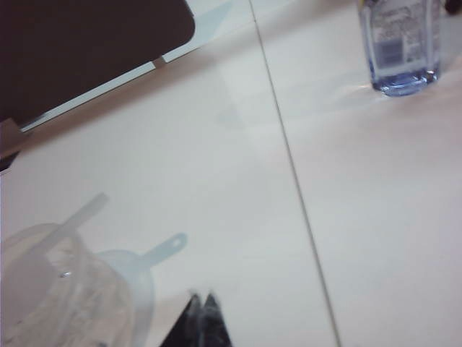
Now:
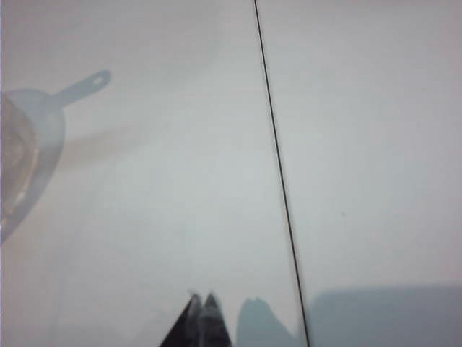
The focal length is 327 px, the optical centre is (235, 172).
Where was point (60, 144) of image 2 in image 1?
[152, 303]
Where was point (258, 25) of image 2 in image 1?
[298, 194]
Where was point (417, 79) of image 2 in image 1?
[434, 248]
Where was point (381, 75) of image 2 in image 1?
[405, 244]
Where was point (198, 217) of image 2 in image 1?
out of view
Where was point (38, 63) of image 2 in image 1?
[126, 225]
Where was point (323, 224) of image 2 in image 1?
out of view
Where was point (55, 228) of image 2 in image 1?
out of view
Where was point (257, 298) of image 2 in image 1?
out of view
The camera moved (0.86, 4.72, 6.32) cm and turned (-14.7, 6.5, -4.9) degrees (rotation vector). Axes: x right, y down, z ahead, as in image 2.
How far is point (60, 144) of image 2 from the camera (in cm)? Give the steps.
Same point in image 1: (152, 303)
Lens distortion: small
Without the rotation = (152, 303) rotated by (14.7, -6.5, 4.9) degrees = (111, 207)
Parallax in y = 207 - 144 = 63 px
Pixels from centre = 207 - 172 = 35 px
Depth = (focal length * move down - pixels from centre * move ahead) / parallax = (327 * 4.72 - 35 * 6.32) / 63 = (1543.44 - 221.2) / 63 = 1322.24 / 63 = 21.0 cm
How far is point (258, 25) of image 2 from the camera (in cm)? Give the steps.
Same point in image 1: (298, 194)
Lens distortion: small
Without the rotation = (298, 194) rotated by (14.7, -6.5, 4.9) degrees = (262, 113)
Parallax in y = 113 - 25 = 88 px
Pixels from centre = 113 - 172 = -59 px
Depth = (focal length * move down - pixels from centre * move ahead) / parallax = (327 * 4.72 - (-59) * 6.32) / 88 = (1543.44 - (-372.88)) / 88 = 1916.32 / 88 = 21.8 cm
